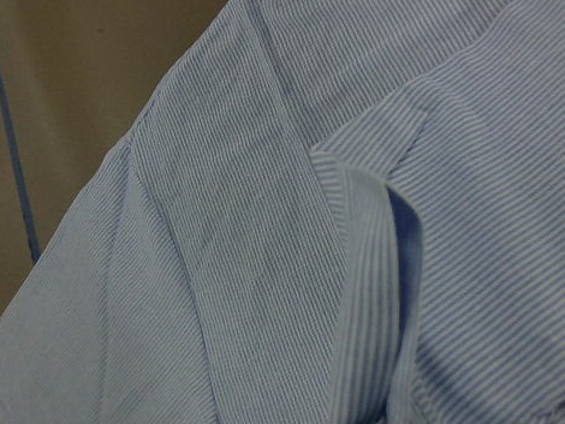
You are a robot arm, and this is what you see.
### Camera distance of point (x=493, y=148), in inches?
9.9 in.

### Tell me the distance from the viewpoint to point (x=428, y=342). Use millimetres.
243 mm.

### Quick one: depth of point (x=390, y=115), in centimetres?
27.6 cm.

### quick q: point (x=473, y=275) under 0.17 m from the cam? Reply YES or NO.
NO.

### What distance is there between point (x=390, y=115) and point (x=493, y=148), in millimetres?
53 mm.

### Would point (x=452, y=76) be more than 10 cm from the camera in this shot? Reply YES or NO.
YES.

